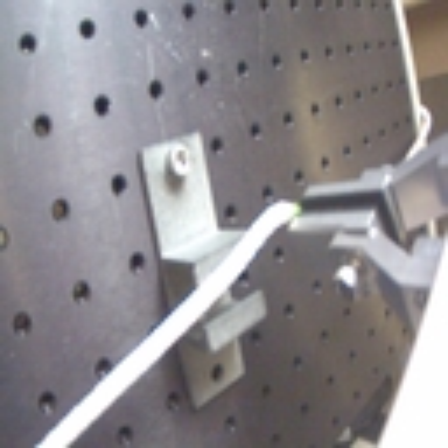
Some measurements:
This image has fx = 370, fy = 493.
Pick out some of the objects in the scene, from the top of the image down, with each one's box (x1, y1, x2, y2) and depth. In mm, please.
metal bracket: [140, 133, 266, 410], 158 mm
metal screw: [168, 144, 189, 178], 152 mm

